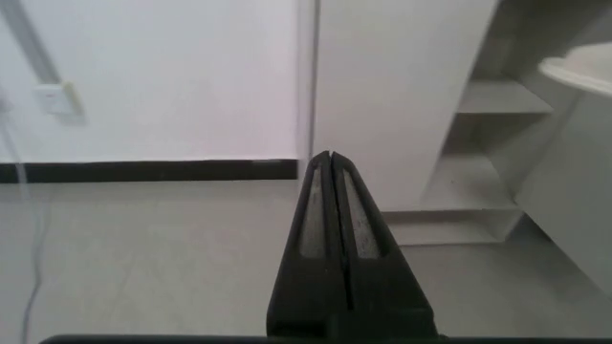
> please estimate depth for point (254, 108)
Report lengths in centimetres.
approx. 72.3 cm
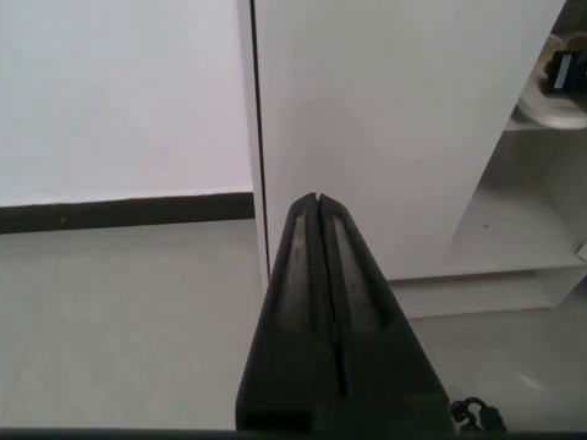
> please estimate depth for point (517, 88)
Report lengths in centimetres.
approx. 34.0 cm
